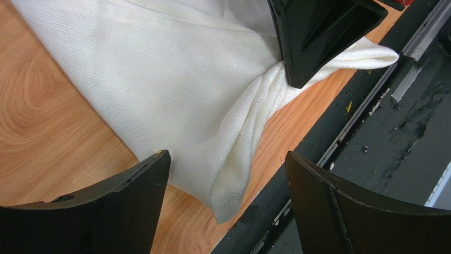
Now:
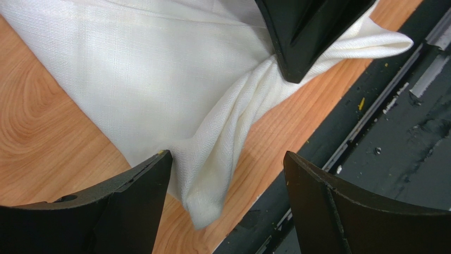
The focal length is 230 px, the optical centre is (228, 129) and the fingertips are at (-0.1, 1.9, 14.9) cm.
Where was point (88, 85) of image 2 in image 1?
[103, 83]
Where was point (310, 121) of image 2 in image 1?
[306, 120]
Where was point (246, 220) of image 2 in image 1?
[245, 215]
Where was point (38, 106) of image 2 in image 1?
[39, 95]
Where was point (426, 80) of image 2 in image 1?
[404, 87]
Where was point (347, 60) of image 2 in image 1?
[342, 69]
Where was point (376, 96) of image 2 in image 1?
[361, 100]
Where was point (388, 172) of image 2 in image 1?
[374, 169]
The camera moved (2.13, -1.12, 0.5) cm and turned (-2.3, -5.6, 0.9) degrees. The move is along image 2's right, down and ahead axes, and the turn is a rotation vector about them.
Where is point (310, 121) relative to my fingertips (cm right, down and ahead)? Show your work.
In image 1: (306, 120)
Lens distortion: small
Without the rotation = (306, 120) rotated by (2.3, 5.6, -0.9) degrees = (332, 109)
Parallax in x = 332 − 310 = 22 px
Pixels from centre = 332 − 228 = 104 px
Depth = (focal length × move right − pixels from centre × move ahead) ÷ parallax = (230 × 2.13 − 104 × 0.5) ÷ 22 = (489.9 − 52) ÷ 22 = 437.9 ÷ 22 = 19.9 cm
Right of the camera = (x − centre x) × depth ÷ focal length = (310 − 228) × 19.9 ÷ 230 = 7.1 cm
Down from the camera = (y − centre y) × depth ÷ focal length = (121 − 129) × 19.9 ÷ 230 = -0.7 cm
Offset = (right, down, depth) − fingertips = (7.1, -0.7, 19.9) − (-0.1, 1.9, 14.9) = (7.2, -2.6, 5.0) cm
Between the fingers? no
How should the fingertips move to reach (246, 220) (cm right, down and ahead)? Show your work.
In image 1: (245, 215)
Lens distortion: small
Without the rotation = (245, 215) rotated by (2.3, 5.6, -0.9) degrees = (269, 205)
Parallax in x = 269 − 246 = 23 px
Pixels from centre = 269 − 228 = 41 px
Depth = (focal length × move right − pixels from centre × move ahead) ÷ parallax = (230 × 2.13 − 41 × 0.5) ÷ 23 = (489.9 − 20.5) ÷ 23 = 469.4 ÷ 23 = 20.4 cm
Right of the camera = (x − centre x) × depth ÷ focal length = (246 − 228) × 20.4 ÷ 230 = 1.6 cm
Down from the camera = (y − centre y) × depth ÷ focal length = (220 − 129) × 20.4 ÷ 230 = 8.1 cm
Offset = (right, down, depth) − fingertips = (1.6, 8.1, 20.4) − (-0.1, 1.9, 14.9) = (1.7, 6.2, 5.5) cm
Between the fingers? no
